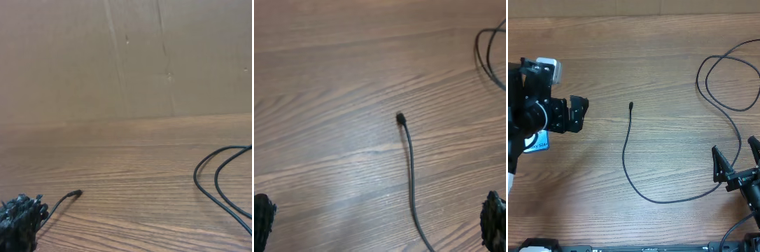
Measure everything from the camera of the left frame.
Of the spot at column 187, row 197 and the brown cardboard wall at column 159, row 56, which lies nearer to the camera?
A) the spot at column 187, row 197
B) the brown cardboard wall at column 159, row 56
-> A)
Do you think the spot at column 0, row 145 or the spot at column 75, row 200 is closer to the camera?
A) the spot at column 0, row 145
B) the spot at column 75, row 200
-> B)
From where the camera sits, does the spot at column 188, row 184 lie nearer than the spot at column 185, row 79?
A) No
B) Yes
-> B)
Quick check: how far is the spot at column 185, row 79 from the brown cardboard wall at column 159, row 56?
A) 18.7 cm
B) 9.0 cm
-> B)
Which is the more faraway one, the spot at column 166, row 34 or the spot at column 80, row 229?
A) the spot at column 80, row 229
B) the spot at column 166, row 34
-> B)
